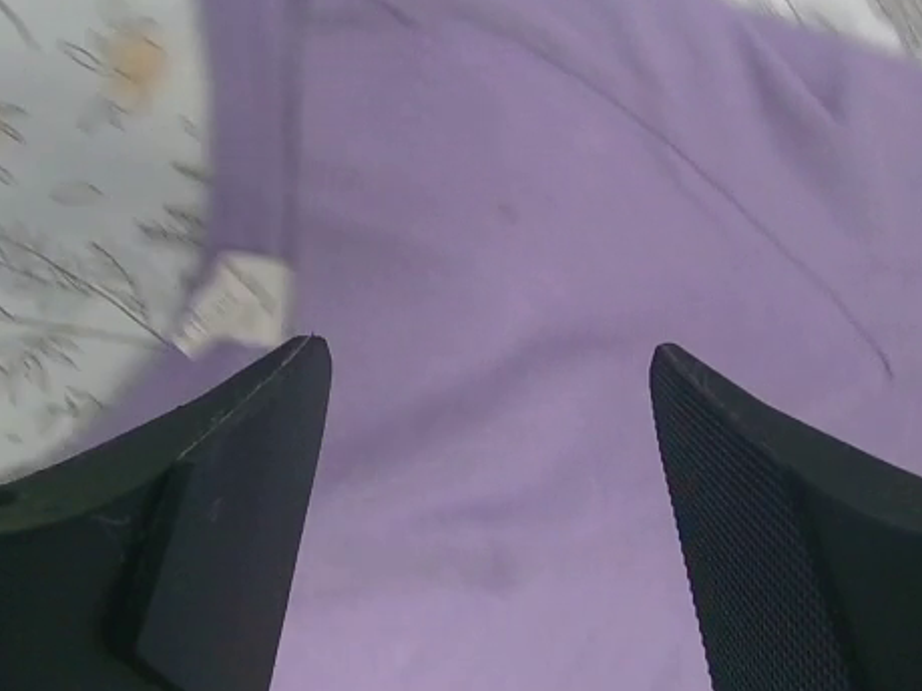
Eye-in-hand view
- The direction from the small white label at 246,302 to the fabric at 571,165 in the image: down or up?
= up
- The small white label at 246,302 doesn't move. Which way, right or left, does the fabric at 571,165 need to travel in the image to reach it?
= left
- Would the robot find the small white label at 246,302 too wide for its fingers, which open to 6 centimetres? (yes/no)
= no
